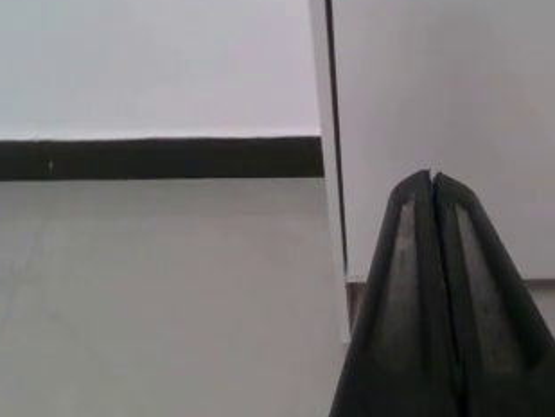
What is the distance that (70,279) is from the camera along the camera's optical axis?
79.1 cm

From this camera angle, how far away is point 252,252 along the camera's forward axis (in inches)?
30.70

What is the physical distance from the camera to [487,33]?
35.1 cm

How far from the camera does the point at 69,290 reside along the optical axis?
78.3 centimetres

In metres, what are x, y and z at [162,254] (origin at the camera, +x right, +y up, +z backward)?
(-0.145, -0.060, -0.796)

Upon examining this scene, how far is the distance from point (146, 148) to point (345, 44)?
0.51 meters

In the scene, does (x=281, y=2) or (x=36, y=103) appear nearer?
(x=281, y=2)

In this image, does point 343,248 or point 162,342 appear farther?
point 162,342

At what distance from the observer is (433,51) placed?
36.5cm

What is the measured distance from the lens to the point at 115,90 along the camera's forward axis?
771 mm

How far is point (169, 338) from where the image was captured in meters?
0.72

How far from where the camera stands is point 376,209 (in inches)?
19.01

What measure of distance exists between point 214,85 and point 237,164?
0.408 feet

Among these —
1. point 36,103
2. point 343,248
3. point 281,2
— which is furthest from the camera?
point 36,103

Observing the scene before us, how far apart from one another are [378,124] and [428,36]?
3.07 inches

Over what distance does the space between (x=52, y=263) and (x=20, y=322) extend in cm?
8.3

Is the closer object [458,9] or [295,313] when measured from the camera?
[458,9]

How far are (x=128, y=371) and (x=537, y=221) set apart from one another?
487 millimetres

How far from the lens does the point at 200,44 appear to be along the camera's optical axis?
2.327 feet

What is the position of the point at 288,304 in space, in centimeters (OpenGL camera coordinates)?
(1.4, -11.8, -72.8)

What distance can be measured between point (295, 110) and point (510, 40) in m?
0.43

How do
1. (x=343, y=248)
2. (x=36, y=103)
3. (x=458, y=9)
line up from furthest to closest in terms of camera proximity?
(x=36, y=103)
(x=343, y=248)
(x=458, y=9)

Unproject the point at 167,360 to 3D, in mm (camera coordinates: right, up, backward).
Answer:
(-124, -176, -709)
